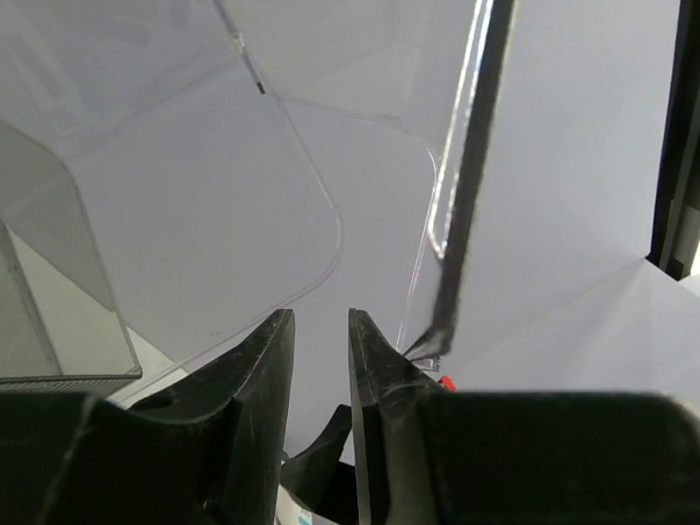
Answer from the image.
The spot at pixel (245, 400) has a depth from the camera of 3 inches.
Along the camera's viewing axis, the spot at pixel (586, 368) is 38 inches out.
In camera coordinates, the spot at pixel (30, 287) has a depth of 11 inches.
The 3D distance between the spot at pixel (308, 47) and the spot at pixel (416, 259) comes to 16 inches.
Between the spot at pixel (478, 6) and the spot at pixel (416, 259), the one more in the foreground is the spot at pixel (478, 6).
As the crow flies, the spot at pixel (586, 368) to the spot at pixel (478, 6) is 30 inches.
